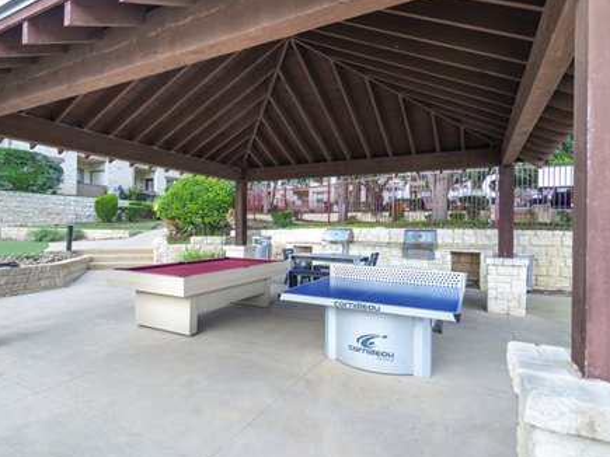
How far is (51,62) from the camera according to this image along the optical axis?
3348 mm

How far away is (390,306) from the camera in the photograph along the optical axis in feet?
12.1

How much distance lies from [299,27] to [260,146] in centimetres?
628

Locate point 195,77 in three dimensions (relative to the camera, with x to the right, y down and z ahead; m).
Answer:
(-1.64, -2.24, 5.30)

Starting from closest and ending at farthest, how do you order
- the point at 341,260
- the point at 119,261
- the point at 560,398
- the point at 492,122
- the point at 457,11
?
the point at 560,398
the point at 457,11
the point at 492,122
the point at 341,260
the point at 119,261

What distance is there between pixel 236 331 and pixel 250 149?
4811mm

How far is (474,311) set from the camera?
697 cm

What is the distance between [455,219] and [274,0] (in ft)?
31.3

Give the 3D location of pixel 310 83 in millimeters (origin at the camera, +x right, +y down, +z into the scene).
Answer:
(74, -2318, 5834)

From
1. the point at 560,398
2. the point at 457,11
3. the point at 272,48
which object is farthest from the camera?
the point at 272,48

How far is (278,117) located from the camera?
7231 mm

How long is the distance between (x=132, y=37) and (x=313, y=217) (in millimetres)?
12403

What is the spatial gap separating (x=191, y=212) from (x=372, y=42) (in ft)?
35.1

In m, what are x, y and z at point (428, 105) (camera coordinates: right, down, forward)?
(2.01, -2.02, 6.16)

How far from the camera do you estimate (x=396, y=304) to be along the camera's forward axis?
3.73 m

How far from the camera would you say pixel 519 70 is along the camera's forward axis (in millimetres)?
3999

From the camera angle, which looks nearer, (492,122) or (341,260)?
(492,122)

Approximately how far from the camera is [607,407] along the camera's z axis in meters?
1.32

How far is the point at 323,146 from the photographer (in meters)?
7.87

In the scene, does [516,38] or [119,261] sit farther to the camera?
[119,261]

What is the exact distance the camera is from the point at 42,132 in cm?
513

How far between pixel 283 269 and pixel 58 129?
4.41m

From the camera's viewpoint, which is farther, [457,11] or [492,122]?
[492,122]
